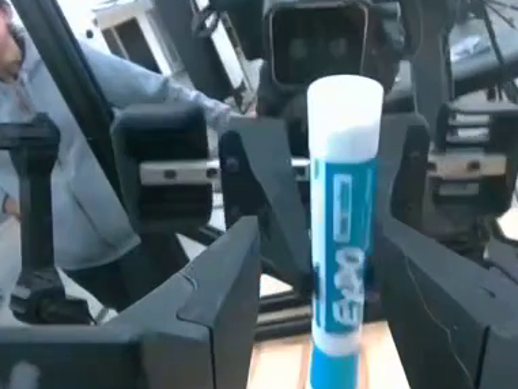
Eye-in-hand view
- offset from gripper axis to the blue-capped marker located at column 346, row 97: Right by 1 centimeter / up by 3 centimeters.
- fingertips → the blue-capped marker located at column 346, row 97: 3 centimeters.
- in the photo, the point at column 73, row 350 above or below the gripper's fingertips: Below.
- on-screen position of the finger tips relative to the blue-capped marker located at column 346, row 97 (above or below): Below.
